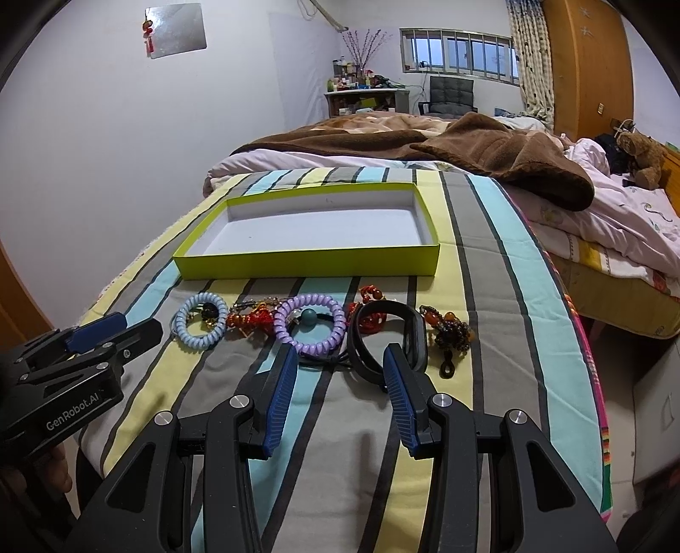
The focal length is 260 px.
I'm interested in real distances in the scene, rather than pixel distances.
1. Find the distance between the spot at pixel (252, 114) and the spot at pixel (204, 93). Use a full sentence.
The direct distance between the spot at pixel (252, 114) and the spot at pixel (204, 93) works out to 439 mm.
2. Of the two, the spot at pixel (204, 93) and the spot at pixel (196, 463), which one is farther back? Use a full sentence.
In this photo, of the spot at pixel (204, 93) and the spot at pixel (196, 463), the more distant one is the spot at pixel (204, 93).
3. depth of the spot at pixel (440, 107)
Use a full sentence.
The scene depth at the spot at pixel (440, 107) is 1932 mm.
